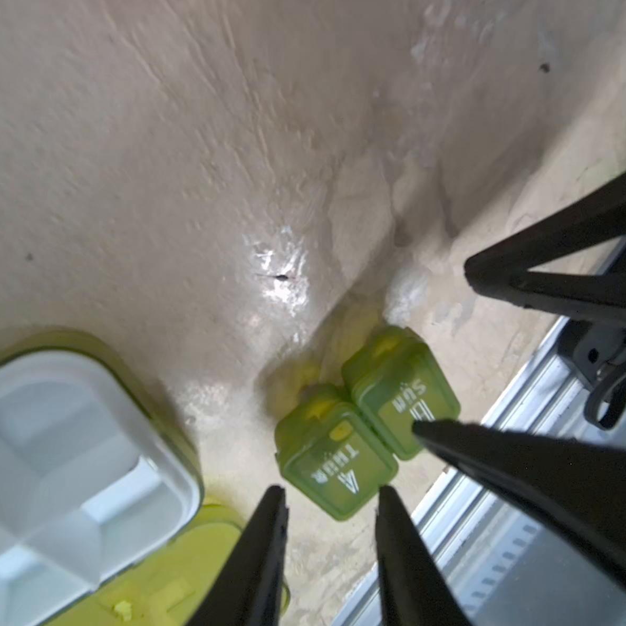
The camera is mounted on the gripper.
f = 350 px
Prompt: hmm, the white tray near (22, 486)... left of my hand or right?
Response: Left.

